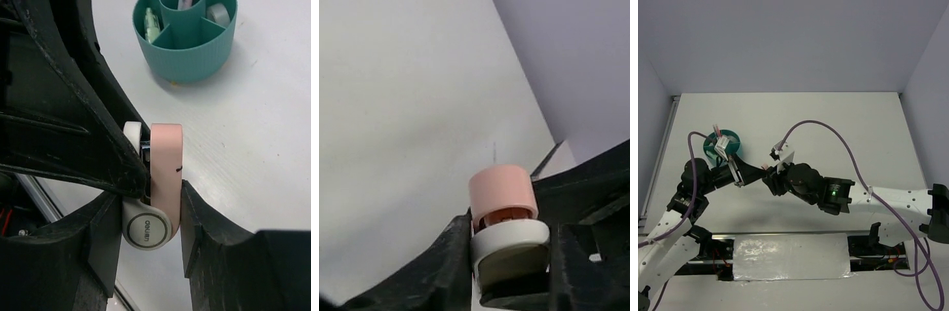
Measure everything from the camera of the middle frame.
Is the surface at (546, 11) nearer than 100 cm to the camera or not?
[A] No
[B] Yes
B
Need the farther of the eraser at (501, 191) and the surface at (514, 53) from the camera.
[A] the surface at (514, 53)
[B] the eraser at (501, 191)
A
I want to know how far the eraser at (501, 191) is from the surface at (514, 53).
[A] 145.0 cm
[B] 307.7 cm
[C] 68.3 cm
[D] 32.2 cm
C
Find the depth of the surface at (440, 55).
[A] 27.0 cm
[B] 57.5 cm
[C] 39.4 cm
B
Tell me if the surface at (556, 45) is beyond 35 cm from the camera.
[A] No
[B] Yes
B
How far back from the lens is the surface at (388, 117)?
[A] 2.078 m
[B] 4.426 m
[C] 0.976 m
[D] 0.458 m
D
